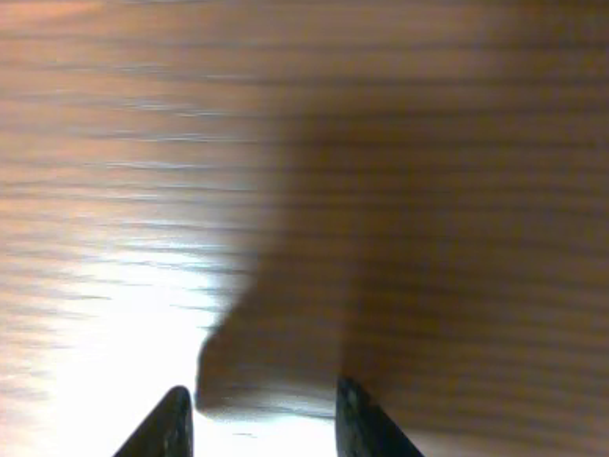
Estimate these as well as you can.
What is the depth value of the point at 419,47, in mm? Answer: 88 millimetres
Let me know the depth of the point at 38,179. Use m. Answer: 0.096 metres
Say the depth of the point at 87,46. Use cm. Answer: 9.2 centimetres
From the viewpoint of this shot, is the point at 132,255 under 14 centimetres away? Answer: yes
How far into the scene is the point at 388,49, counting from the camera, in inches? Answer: 3.5 inches
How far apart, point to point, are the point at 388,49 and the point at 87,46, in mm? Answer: 55 millimetres
